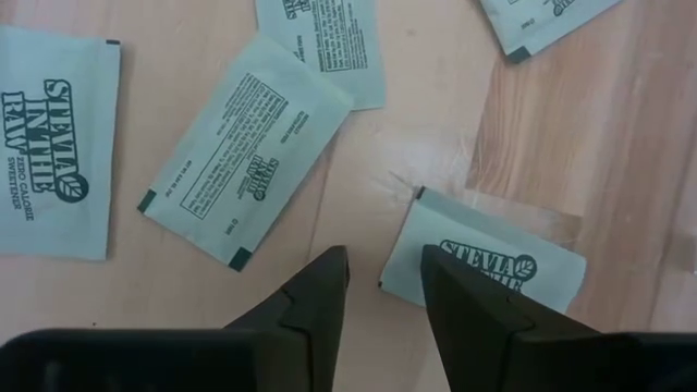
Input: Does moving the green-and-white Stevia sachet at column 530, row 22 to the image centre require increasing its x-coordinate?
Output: No.
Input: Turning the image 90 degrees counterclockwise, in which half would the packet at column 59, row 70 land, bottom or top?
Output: Bottom.
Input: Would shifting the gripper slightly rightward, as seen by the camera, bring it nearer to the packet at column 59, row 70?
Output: No.
